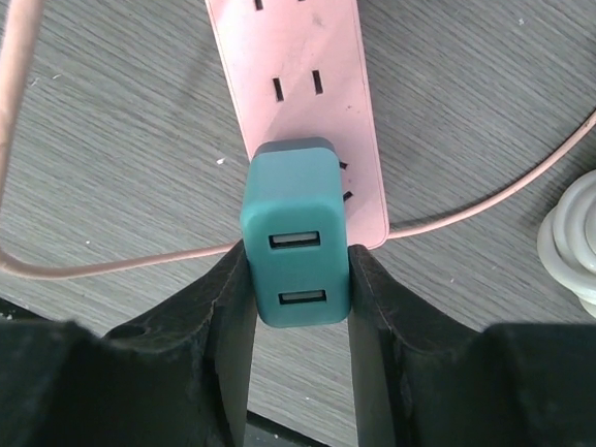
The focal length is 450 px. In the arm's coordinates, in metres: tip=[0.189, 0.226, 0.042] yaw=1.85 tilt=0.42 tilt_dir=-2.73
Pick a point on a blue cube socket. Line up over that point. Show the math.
Blue cube socket: at (291, 219)
Going straight down, the gripper lands at: (301, 251)
Gap right in the picture ≈ -0.001 m
Gap up in the picture ≈ 0.026 m
Picture right, in the arm's axes = (cos(yaw), sin(yaw)) = (cos(1.85), sin(1.85)) = (-0.276, 0.961)
Picture up, in the arm's axes = (-sin(yaw), cos(yaw)) = (-0.961, -0.276)
Move = gap right × picture right + gap up × picture up = -0.001 × (-0.276, 0.961) + 0.026 × (-0.961, -0.276) = (-0.025, -0.008) m
Goal = tip + move = (0.189, 0.226) + (-0.025, -0.008) = (0.164, 0.218) m
Distance to move = √((-0.025)² + (-0.008)²) = 0.026 m
Lined up already (within 0.02 m)? 0.026 ≥ 0.02, so no
